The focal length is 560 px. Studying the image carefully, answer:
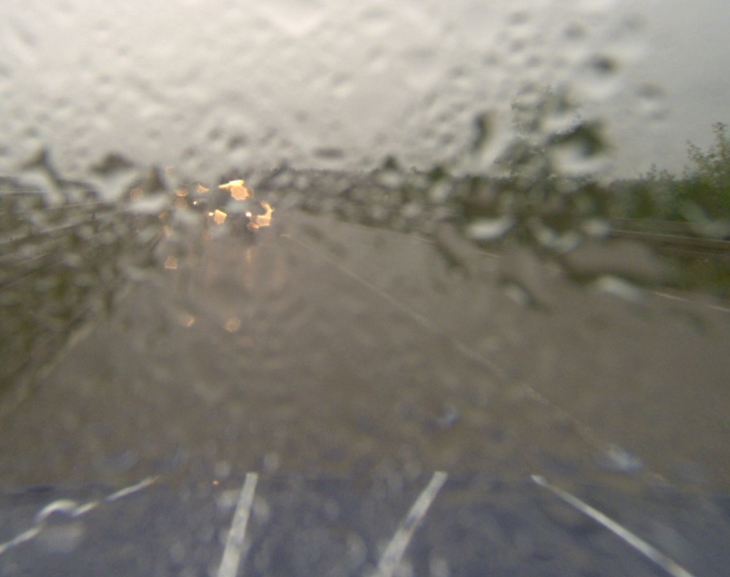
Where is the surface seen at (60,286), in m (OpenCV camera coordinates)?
(-4.51, 0.03, 7.68)

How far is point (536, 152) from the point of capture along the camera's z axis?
20.7 metres

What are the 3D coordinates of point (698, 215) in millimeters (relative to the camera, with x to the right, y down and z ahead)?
(6906, -1689, 13476)

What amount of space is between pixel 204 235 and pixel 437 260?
9.09 m

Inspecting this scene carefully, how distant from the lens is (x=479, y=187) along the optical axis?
23.6m

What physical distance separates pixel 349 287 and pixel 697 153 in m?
11.3

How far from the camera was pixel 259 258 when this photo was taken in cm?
1292

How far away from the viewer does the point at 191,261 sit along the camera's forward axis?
487 inches

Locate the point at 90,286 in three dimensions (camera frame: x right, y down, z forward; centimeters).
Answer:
(-394, 3, 753)

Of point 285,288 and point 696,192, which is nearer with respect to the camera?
point 285,288

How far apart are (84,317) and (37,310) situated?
570mm

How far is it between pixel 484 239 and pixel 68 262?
1030 cm

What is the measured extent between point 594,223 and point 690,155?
21.2ft

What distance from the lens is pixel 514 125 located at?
21.2 m

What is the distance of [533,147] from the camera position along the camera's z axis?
2106 cm

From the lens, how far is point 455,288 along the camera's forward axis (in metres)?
9.36

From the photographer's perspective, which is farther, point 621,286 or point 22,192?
point 22,192

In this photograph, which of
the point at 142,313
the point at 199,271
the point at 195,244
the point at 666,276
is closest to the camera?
the point at 142,313

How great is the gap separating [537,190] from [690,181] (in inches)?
222

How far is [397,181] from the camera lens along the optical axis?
32724 millimetres

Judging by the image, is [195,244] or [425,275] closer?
[425,275]

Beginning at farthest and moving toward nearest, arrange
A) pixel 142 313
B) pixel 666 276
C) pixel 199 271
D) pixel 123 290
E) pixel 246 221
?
pixel 246 221 > pixel 199 271 > pixel 666 276 > pixel 123 290 > pixel 142 313

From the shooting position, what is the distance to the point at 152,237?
15.3m
